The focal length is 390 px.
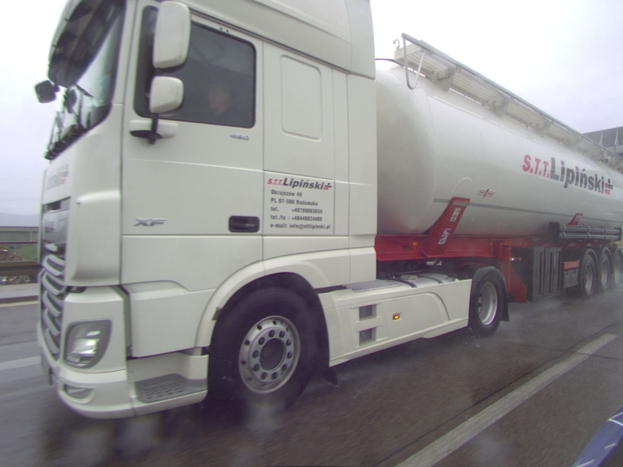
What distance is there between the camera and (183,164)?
260 cm

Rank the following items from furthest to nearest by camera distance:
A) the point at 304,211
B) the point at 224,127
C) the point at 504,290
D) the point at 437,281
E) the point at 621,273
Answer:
1. the point at 621,273
2. the point at 504,290
3. the point at 437,281
4. the point at 304,211
5. the point at 224,127

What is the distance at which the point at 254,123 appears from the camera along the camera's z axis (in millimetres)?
2922

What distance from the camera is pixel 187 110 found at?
2599 mm

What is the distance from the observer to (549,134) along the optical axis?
8.02m

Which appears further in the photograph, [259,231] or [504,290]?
[504,290]

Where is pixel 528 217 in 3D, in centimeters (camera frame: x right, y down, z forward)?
(387, -28, 690)

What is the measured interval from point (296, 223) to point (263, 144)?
0.66 meters

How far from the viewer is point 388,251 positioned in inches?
193

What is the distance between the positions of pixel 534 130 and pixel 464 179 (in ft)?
10.0

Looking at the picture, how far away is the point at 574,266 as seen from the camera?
793 cm

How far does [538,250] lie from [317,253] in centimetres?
548

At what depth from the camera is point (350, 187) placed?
3691 mm

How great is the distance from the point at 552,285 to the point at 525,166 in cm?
211

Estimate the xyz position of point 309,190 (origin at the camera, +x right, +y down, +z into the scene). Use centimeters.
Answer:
(-2, -36, 337)

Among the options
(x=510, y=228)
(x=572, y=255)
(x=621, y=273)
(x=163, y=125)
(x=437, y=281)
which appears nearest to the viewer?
(x=163, y=125)

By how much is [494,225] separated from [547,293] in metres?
1.80

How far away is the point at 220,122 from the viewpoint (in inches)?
106

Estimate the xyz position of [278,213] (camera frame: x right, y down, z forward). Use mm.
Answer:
(-269, -157, 3133)

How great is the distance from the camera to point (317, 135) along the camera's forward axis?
11.2 feet

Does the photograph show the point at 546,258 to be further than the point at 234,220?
Yes

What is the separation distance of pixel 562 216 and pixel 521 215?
78.0 inches

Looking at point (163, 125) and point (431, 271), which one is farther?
point (431, 271)
